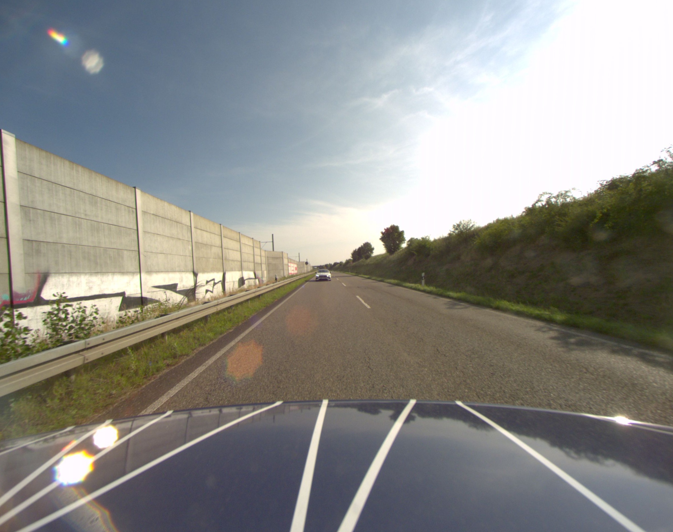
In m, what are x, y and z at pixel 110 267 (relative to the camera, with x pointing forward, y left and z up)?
(10.32, 9.38, -0.09)

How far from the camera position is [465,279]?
17161 millimetres

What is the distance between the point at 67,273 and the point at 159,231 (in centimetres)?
555

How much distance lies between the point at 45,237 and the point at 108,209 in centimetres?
292

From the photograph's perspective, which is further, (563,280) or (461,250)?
(461,250)

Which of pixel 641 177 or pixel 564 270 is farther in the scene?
pixel 564 270

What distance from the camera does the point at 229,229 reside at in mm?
24010

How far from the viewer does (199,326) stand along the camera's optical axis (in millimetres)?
7108

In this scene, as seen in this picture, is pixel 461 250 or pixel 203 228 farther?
pixel 461 250

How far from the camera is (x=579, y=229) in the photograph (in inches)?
472

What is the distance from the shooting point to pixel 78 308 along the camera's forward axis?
8.79 metres

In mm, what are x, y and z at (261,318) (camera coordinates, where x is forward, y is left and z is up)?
(8667, 2566, -1805)

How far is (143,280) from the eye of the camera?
12060 millimetres

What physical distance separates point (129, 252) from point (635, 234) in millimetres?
20410

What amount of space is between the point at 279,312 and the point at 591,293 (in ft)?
35.9

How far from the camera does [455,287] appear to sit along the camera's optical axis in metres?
17.4

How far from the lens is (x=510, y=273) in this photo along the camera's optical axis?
1390cm

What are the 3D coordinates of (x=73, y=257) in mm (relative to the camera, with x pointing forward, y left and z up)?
(8774, 9325, 303)

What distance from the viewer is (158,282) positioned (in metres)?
13.3

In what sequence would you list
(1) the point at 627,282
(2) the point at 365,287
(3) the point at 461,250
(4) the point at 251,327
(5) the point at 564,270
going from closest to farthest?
(4) the point at 251,327 → (1) the point at 627,282 → (5) the point at 564,270 → (2) the point at 365,287 → (3) the point at 461,250

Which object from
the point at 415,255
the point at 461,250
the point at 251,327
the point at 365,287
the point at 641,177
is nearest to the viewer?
the point at 251,327

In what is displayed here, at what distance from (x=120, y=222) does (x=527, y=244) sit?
67.7 ft

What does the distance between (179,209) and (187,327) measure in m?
12.9
